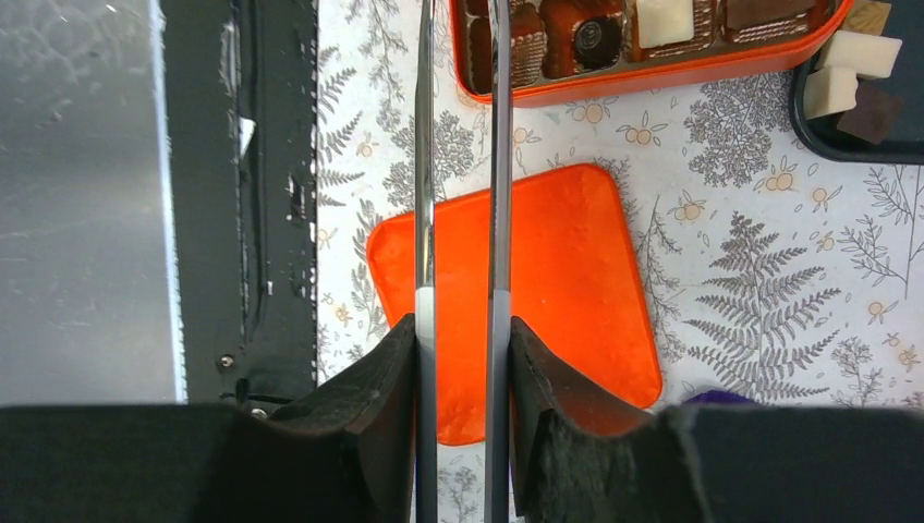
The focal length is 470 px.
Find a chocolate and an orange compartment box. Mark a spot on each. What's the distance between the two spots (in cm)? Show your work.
Chocolate: at (864, 122), depth ≈ 27.7 cm
Orange compartment box: at (614, 81), depth ≈ 25.6 cm
Difference in the image plane ≈ 15.7 cm
Depth difference = 27.7 - 25.6 = 2.1 cm
Distance = sqrt(difference in the image plane^2 + depth difference^2) = sqrt(15.7^2 + 2.1^2) = 15.8 cm
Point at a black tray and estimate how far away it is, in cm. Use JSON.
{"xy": [833, 144], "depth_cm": 28.0}
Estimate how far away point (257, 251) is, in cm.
37.1
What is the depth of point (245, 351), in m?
0.389
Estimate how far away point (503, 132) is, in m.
0.125
